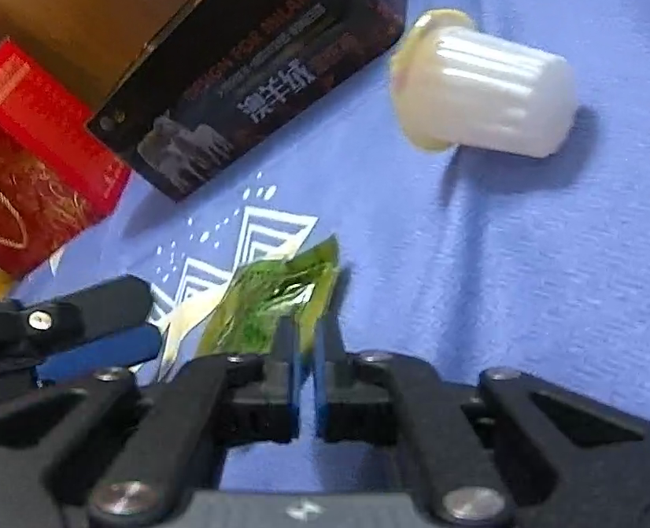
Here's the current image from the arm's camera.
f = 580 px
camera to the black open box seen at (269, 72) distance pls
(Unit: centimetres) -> 30.8
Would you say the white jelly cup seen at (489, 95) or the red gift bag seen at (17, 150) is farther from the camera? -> red gift bag
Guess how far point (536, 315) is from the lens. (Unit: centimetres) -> 14.0
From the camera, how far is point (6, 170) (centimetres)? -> 51.5
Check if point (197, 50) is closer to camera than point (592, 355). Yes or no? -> no
